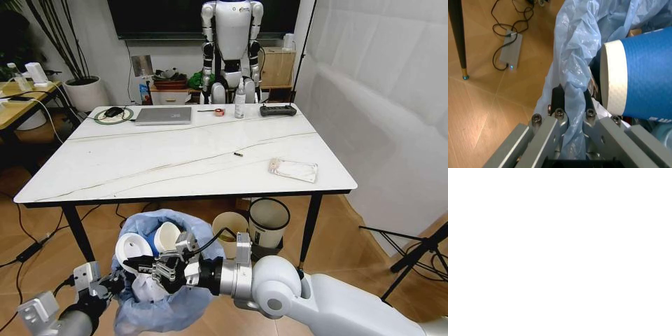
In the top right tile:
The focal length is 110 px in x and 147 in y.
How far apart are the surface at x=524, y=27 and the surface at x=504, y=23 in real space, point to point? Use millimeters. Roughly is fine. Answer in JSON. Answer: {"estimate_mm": 177}
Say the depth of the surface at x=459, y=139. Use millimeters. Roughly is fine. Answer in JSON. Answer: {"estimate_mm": 679}
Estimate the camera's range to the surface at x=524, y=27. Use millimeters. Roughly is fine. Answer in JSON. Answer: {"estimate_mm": 1130}
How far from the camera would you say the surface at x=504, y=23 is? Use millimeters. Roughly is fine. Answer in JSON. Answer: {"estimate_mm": 1051}
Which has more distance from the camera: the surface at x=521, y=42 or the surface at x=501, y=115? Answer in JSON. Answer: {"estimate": "surface at x=521, y=42"}
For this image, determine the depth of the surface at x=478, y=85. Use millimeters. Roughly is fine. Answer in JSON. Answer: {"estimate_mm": 806}
